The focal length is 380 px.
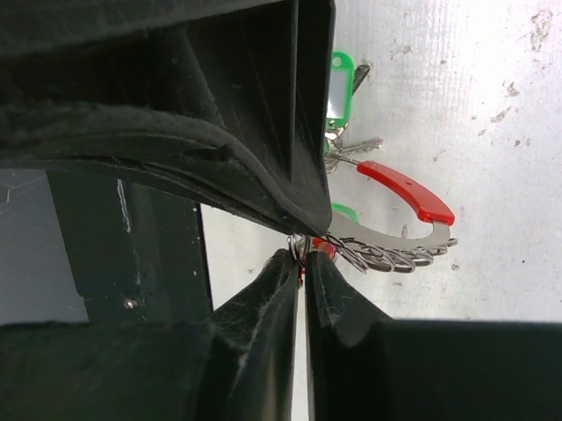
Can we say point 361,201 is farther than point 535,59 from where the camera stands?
Yes

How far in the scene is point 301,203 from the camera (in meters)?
0.115

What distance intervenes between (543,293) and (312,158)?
232 millimetres

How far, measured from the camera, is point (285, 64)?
9.4 cm

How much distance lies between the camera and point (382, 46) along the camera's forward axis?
0.764 ft

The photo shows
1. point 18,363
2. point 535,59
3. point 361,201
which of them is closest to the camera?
point 18,363

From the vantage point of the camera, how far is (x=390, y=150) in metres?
0.253

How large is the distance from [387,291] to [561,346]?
0.876 feet

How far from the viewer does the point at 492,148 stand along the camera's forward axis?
23.4cm

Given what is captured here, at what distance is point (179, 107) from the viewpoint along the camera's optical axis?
0.204ft

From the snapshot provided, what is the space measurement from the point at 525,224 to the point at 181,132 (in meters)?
0.258

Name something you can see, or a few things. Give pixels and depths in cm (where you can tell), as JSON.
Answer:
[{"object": "keyring", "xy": [382, 237]}, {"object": "green-tagged key", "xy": [340, 89], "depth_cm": 24.6}]

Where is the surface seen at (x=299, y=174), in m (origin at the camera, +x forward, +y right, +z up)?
(0.115, 0.006, 0.011)

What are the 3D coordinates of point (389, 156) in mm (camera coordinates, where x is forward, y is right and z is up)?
(254, 74, 37)

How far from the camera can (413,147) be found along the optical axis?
0.248 metres

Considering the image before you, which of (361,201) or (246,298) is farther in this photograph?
(361,201)

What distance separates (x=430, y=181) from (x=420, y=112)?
0.153ft

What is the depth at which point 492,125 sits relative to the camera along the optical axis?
0.230 meters
